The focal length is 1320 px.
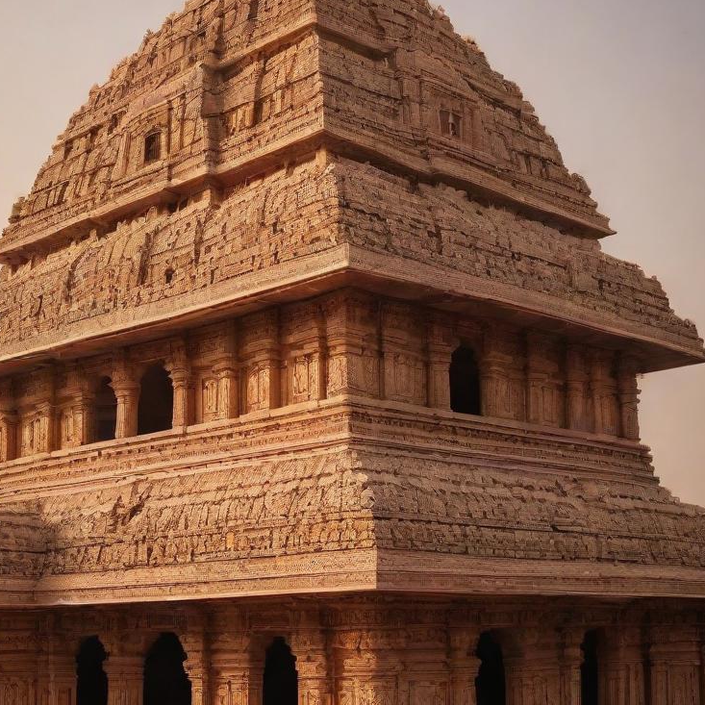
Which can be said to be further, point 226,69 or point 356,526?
point 226,69

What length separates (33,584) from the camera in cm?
1810

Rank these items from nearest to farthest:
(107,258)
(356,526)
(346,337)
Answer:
1. (356,526)
2. (346,337)
3. (107,258)

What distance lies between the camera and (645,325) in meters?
21.0

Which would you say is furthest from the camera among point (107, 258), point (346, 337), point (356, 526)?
point (107, 258)

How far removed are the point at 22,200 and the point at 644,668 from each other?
13.7 metres

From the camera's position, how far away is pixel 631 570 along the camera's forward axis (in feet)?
57.9

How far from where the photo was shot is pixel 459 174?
2074cm

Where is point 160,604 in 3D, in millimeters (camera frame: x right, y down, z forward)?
(-2488, 3261, 17007)

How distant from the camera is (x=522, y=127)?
23.2m

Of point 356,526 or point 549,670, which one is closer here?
point 356,526

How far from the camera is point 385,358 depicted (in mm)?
17754

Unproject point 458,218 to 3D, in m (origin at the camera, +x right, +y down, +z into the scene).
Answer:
(1.49, -1.89, 18.73)

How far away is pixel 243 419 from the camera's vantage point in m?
18.3

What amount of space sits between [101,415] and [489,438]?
8501 mm

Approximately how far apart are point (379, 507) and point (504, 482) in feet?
10.3

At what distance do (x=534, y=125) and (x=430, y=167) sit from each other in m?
3.96

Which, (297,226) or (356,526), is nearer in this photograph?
(356,526)

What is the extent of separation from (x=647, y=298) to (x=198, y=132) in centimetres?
771

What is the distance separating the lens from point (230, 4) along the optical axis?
73.4 feet

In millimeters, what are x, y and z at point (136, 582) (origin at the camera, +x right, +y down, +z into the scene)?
(-2745, 2917, 16667)

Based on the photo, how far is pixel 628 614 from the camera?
18.9 m

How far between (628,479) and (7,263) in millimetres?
11953
